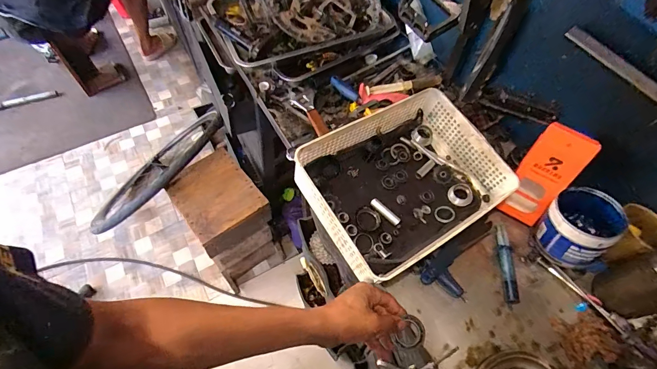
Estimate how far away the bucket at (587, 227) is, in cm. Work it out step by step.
Edges: (547, 258), (610, 196)
Physical span across the line of sight ~ 14.6 cm
Apparent span = sqrt((610 - 547)**2 + (258 - 196)**2) = 88 px
Focal length ~ 360 px
Distance = focal length * physical span / apparent span = 360 * 14.6 / 88 = 59.7 cm
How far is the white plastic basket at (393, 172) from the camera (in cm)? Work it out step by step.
Edges: (323, 228), (473, 125)
Physical span across the line of sight ~ 31.9 cm
Apparent span = sqrt((473 - 323)**2 + (228 - 125)**2) = 182 px
Distance = focal length * physical span / apparent span = 360 * 31.9 / 182 = 63.1 cm
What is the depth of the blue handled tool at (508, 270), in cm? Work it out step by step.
Edges: (500, 224), (512, 305)
Physical span across the line of sight ~ 14.0 cm
Apparent span = sqrt((512 - 500)**2 + (305 - 224)**2) = 82 px
Distance = focal length * physical span / apparent span = 360 * 14.0 / 82 = 61.5 cm
